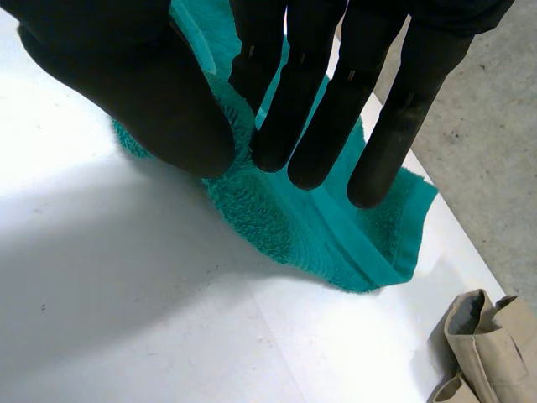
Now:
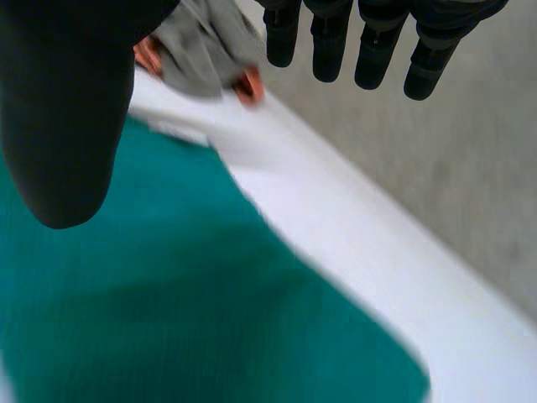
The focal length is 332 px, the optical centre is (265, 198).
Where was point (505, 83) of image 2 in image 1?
out of view
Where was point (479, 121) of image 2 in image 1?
out of view
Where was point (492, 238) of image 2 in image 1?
[440, 121]
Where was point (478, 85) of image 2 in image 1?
out of view
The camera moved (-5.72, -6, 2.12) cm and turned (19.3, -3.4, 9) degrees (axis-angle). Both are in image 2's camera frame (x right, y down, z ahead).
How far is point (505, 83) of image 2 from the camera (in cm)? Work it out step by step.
Match in image 1: out of view, so can't triangulate
Estimated depth ≈ 57.4 cm
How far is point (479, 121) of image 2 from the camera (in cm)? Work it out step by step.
Match in image 1: out of view, so can't triangulate
Estimated depth ≈ 59.9 cm
